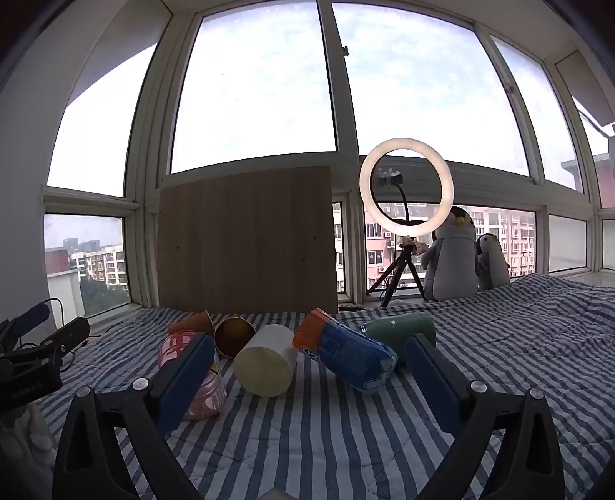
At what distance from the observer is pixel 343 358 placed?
25.9cm

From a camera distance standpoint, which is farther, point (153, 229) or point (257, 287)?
point (153, 229)

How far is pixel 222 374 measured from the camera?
0.318 m

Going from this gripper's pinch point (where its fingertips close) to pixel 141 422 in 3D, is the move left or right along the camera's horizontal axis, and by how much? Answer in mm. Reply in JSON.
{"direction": "left", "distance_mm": 48}

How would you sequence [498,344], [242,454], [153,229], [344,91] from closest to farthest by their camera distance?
[242,454], [498,344], [344,91], [153,229]

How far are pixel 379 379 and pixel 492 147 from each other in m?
1.002

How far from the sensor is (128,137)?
60.2 cm

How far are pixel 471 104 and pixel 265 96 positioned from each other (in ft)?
2.744

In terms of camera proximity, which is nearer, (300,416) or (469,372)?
(300,416)

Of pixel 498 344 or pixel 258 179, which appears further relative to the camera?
pixel 258 179

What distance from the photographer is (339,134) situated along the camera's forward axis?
0.647 m

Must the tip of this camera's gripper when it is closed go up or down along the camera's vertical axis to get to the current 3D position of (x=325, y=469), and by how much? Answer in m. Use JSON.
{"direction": "down", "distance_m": 0.136}

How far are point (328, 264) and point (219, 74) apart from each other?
0.845 metres

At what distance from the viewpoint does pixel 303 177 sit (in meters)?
0.627

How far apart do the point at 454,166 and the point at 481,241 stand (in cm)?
26.8

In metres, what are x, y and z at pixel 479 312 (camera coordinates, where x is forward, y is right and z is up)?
(0.466, 0.420, -0.113)

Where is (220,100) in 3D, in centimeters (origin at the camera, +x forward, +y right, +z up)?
(66.3, -31.9, 60.5)

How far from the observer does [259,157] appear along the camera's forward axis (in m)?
0.660

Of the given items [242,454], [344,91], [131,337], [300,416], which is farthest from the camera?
[344,91]

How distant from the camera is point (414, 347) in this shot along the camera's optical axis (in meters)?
0.093

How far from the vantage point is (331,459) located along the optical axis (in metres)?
0.158

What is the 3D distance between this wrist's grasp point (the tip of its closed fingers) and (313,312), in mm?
176

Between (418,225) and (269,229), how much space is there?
0.391 meters

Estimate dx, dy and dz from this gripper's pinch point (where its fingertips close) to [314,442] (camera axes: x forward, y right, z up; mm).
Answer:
(54, 5, -133)

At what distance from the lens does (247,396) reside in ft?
0.867

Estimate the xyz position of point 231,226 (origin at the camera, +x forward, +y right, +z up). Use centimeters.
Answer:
(63.6, -21.5, 11.2)

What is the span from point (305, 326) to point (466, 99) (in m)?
1.066
